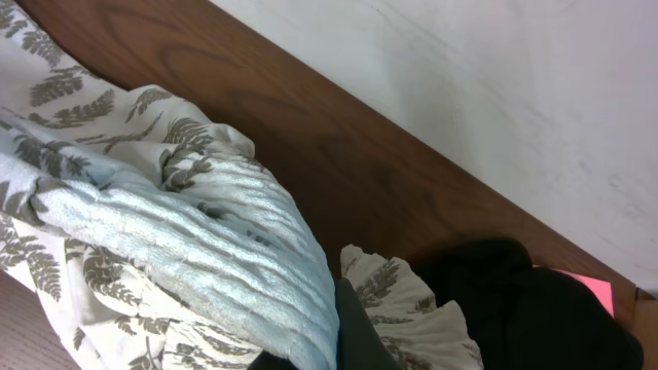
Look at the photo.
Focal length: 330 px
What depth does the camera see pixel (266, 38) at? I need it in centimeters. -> 49.4 cm
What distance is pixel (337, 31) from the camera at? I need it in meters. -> 0.416 m
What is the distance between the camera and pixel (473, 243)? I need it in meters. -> 0.479 m
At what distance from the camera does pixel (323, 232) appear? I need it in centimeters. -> 42.5 cm
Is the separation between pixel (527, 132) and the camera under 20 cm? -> Nope
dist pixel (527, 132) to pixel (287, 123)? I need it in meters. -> 0.305 m
